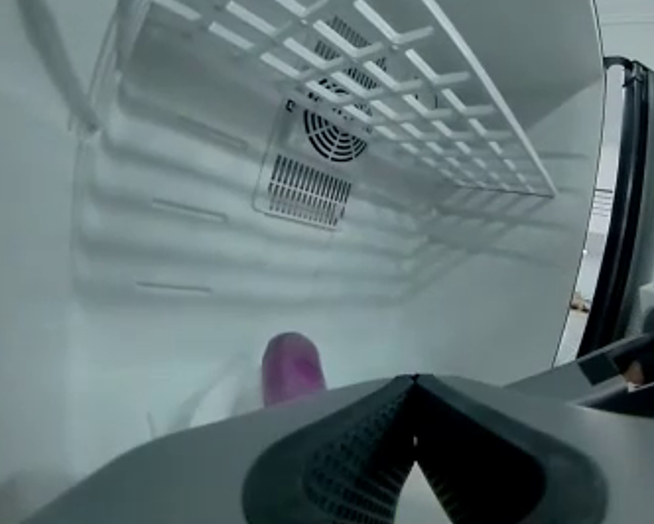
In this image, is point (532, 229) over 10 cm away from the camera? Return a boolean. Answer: true
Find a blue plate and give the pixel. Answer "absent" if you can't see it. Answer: absent
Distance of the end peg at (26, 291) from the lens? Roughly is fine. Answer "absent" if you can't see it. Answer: absent
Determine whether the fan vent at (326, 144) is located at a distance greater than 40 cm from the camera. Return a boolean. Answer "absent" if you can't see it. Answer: false
